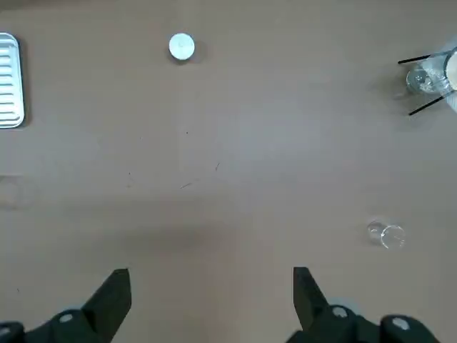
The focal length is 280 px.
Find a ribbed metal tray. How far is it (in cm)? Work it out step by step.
Pixel: (11, 96)
Opposite edges: (12, 36), (12, 127)
Span in the image = 127 − 36 = 91 px
Real span ≈ 19.4 cm
Distance from the camera = focal length × real span ÷ span in the image = 280 × 19.4 ÷ 91 = 59.7 cm
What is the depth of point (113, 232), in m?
0.62
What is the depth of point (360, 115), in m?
0.61
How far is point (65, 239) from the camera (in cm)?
61.5
